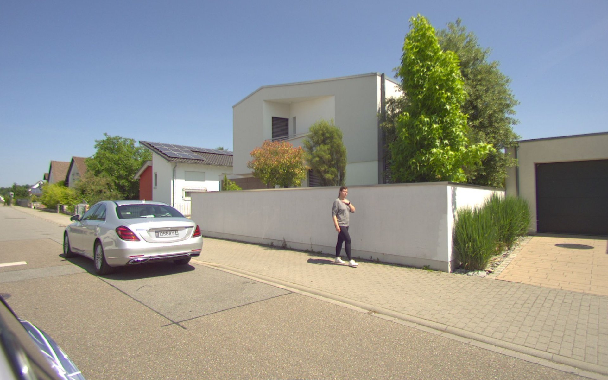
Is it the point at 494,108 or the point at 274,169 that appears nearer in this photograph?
the point at 494,108

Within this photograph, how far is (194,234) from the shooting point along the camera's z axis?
600 cm

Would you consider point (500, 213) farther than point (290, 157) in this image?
No

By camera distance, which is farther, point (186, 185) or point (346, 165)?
point (186, 185)

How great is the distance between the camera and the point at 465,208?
682cm

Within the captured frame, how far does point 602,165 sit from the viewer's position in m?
9.32

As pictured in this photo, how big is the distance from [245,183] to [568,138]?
14.9 m

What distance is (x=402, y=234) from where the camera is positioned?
689cm

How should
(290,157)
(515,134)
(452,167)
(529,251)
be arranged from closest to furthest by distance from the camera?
(452,167) < (529,251) < (515,134) < (290,157)

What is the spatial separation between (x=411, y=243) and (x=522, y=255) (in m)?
3.21

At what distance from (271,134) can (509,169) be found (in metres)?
10.9

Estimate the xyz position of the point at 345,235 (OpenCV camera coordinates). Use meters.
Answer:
(1.02, 0.99, 6.95)

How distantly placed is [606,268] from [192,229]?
810 cm

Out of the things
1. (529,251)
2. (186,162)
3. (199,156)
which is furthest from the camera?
(199,156)

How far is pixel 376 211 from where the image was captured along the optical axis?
7.34 meters

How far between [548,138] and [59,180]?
76371 millimetres

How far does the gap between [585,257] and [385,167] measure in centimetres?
631

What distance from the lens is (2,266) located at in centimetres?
749

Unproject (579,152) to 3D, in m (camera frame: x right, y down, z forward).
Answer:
(8.28, -1.05, 9.34)

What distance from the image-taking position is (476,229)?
6.24 meters

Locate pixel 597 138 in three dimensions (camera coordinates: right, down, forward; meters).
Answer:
(8.56, -1.40, 9.07)

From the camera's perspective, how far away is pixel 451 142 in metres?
6.79

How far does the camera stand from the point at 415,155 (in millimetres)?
7022
